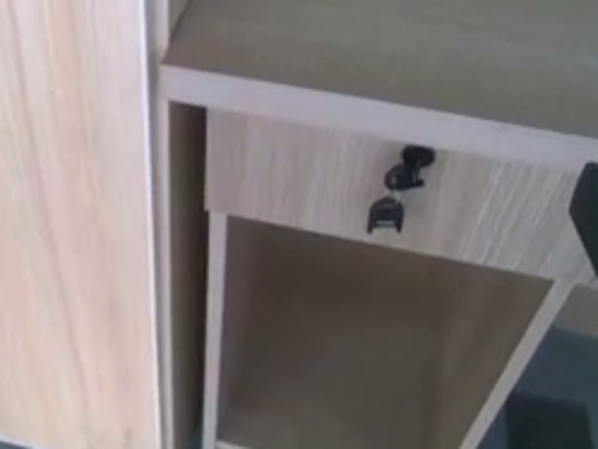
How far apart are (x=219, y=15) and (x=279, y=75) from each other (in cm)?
7.6

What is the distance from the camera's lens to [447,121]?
20.11 inches

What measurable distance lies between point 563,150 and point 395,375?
58.5 centimetres

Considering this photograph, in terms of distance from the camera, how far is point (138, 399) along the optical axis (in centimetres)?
82.7

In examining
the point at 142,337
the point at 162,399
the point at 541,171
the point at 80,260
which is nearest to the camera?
the point at 541,171

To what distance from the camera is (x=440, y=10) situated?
0.58m

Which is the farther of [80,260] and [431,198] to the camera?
[80,260]

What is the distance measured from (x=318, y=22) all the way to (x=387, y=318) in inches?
24.00

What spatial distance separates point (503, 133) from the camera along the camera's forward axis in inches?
20.15

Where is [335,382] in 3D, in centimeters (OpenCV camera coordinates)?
(4.3, 20.5, 102.6)

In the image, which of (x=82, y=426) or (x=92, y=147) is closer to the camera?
(x=92, y=147)

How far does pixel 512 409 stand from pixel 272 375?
14.67 inches

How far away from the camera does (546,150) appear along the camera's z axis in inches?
20.27

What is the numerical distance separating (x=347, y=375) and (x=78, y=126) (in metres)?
0.59

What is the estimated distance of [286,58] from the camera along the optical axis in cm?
52.8

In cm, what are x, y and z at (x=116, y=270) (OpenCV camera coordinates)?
(-15.9, 4.1, 67.1)

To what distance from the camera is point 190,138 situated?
610 mm

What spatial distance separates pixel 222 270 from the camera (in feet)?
2.27

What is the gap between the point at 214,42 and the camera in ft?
1.74

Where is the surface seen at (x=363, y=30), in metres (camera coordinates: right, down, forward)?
(0.043, -0.133, 0.558)

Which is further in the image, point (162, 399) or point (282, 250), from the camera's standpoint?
point (282, 250)

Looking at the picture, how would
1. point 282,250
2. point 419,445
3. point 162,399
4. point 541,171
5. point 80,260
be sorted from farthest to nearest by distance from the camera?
point 282,250 > point 419,445 > point 162,399 > point 80,260 > point 541,171

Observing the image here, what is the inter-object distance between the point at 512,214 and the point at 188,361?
1.333 ft
